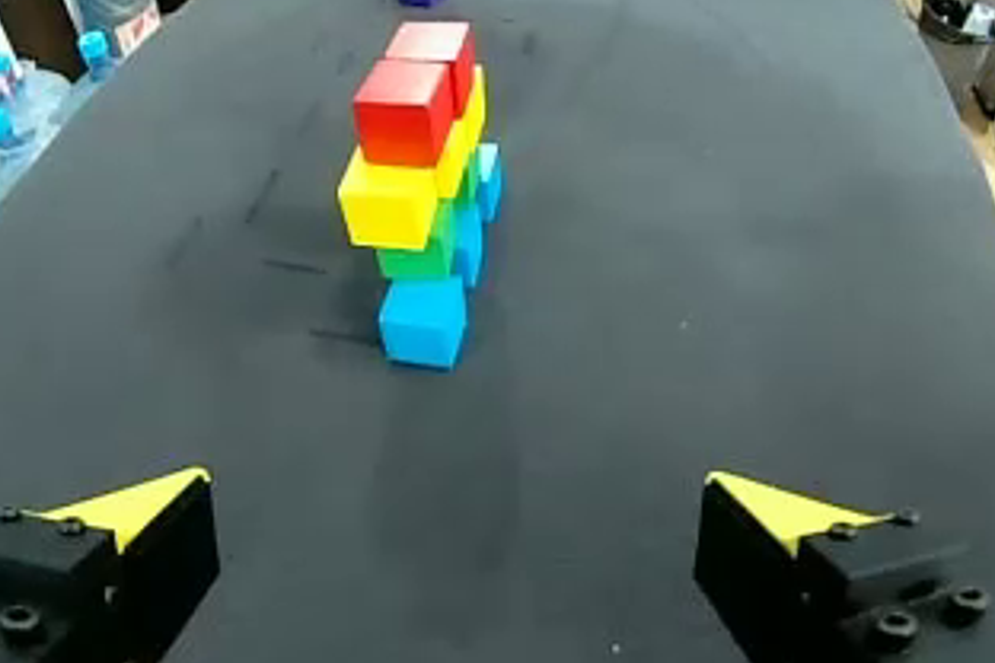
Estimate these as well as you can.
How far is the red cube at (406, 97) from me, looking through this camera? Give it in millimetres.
242 millimeters.

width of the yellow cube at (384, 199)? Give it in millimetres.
36 millimeters.

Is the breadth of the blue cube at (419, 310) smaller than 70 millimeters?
Yes.

